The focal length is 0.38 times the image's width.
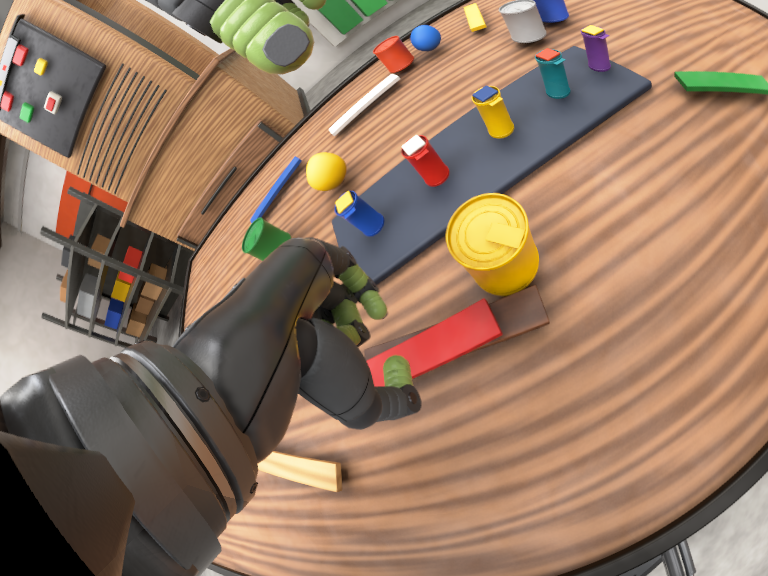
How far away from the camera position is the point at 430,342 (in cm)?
21.9

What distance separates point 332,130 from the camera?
46.8cm

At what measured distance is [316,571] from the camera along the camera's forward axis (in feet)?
0.718

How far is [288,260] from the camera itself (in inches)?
4.47

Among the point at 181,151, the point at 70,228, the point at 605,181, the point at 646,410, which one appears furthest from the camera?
the point at 70,228

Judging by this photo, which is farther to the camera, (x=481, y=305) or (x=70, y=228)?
(x=70, y=228)

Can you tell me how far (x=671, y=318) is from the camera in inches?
5.32

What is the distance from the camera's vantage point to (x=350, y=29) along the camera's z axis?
2624 mm

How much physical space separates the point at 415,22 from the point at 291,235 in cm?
385.8

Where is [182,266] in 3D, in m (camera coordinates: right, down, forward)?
(-2.758, -0.294, 3.321)

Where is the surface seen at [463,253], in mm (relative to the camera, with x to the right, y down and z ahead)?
(53, -23, 187)

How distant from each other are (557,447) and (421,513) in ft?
0.412

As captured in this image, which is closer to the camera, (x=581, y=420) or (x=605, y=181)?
(x=581, y=420)

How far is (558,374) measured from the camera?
17.8cm

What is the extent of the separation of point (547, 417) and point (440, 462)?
0.305ft

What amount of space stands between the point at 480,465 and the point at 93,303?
4062 mm

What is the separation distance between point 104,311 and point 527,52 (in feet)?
22.688

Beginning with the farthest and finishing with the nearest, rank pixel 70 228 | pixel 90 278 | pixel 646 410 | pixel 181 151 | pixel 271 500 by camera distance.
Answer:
1. pixel 70 228
2. pixel 90 278
3. pixel 181 151
4. pixel 271 500
5. pixel 646 410

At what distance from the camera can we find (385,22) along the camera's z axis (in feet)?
9.586

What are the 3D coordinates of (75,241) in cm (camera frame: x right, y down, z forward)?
(-306.1, -46.1, 168.9)

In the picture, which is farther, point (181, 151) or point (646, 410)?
point (181, 151)

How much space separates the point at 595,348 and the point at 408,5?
4.822 m

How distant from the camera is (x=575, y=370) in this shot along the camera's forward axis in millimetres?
172
